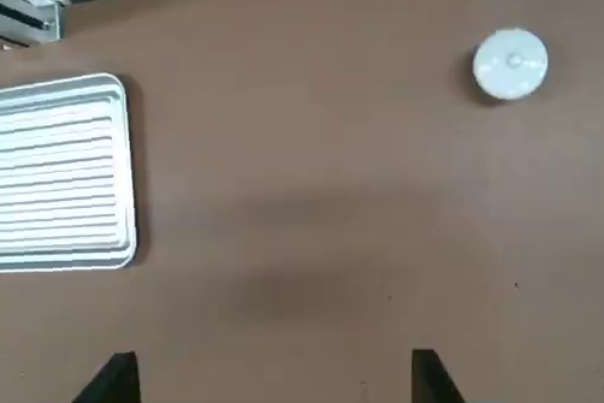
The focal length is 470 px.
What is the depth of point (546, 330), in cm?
37.3
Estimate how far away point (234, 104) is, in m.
0.44
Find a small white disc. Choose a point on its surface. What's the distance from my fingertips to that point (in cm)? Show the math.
Where the fingertips would meet: at (279, 354), depth ≈ 15.6 cm
Small white disc: at (510, 59), depth ≈ 34.1 cm
Forward = object depth − fingertip depth = 34.1 − 15.6 = 18.5 cm
Right of the fingertips ≈ 16.0 cm
Down from the fingertips ≈ -15.1 cm
Straight-line distance = √(forward² + right² + down²) = √(18.5² + 16.0² + (-15.1)²) = 28.7 cm
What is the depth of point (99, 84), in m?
0.47
